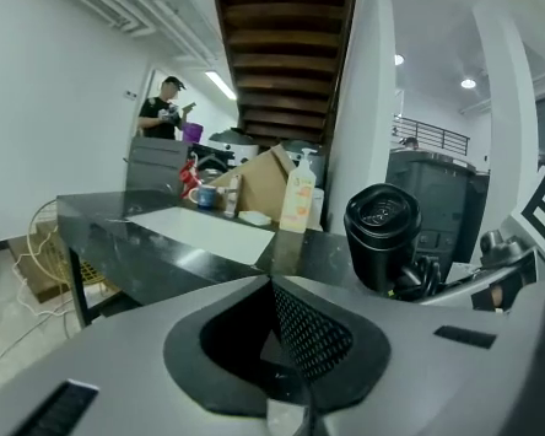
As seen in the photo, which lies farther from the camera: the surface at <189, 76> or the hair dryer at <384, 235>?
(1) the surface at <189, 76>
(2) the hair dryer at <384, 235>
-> 1
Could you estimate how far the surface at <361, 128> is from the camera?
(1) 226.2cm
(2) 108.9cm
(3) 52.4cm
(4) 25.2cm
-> 2
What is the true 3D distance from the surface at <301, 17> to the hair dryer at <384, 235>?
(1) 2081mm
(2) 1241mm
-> 1
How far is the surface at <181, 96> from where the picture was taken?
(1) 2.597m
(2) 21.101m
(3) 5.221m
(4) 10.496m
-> 1
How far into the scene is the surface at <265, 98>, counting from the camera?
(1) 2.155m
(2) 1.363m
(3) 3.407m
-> 1
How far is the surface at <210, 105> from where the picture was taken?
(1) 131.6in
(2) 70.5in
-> 1
